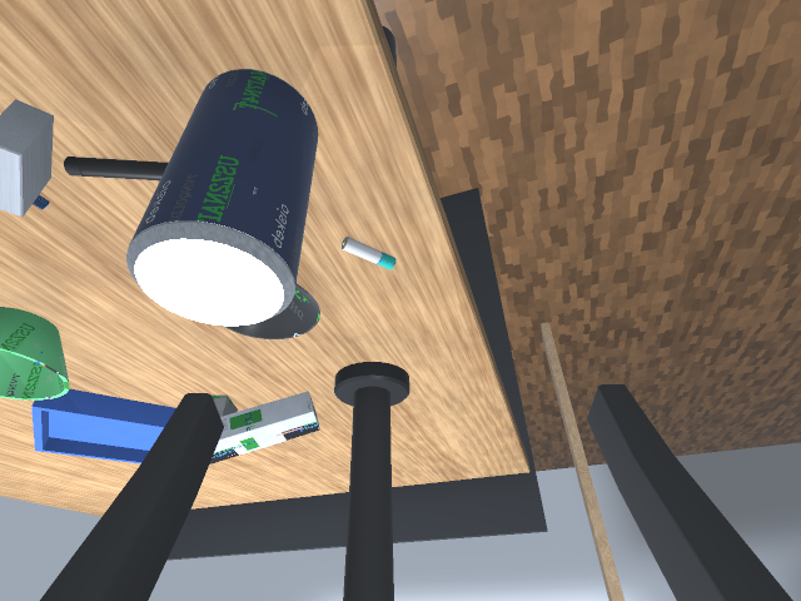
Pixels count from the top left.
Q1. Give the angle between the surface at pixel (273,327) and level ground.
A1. 47 deg

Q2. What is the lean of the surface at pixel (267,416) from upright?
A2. 0 deg

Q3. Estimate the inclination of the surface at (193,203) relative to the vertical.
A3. 0 deg

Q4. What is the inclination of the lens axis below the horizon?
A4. 36 deg

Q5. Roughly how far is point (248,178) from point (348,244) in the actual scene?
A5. 15 cm

